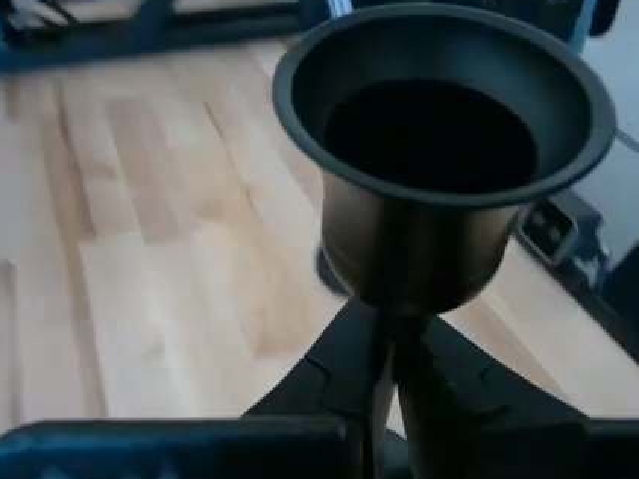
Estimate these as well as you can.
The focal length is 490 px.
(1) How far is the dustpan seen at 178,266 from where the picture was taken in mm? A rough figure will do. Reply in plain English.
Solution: No dustpan in view, so I can't say.
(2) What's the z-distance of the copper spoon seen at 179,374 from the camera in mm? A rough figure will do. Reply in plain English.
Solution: There isn't a copper spoon in this view.
(3) What's the distance from my viewpoint to the cup seen at 434,123 in mm? A rough figure will do. Reply in plain English.
Solution: Relative to the camera, the cup seen at 434,123 sits at a depth of 88 millimeters.
(4) How far is pixel 357,313 from where the picture was taken in mm? A rough figure will do. Reply in plain English.
Solution: Looking through the camera, pixel 357,313 is about 95 millimeters away.
(5) Is it the case that pixel 569,199 is closer to the camera than pixel 226,28?
Solution: Yep.
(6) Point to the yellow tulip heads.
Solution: I don't see the yellow tulip heads anywhere in the frame.
